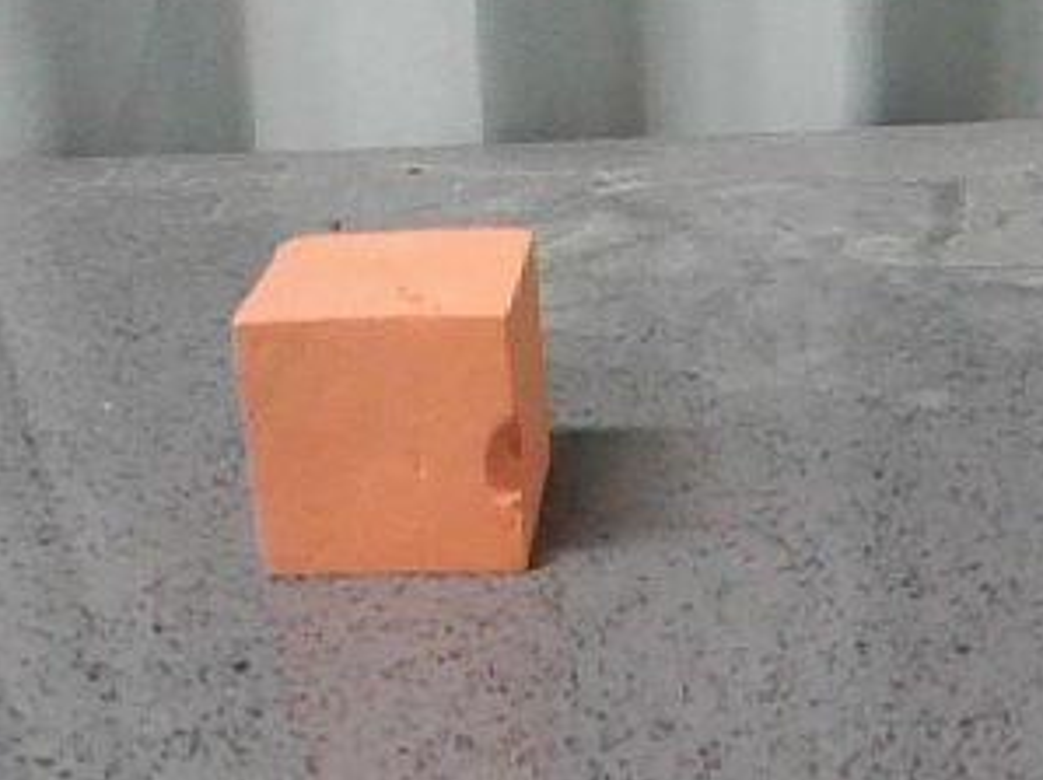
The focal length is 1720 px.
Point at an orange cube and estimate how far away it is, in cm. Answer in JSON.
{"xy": [390, 344], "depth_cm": 36.4}
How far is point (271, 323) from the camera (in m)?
0.363
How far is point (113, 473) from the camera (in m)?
0.445
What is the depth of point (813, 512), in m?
0.407
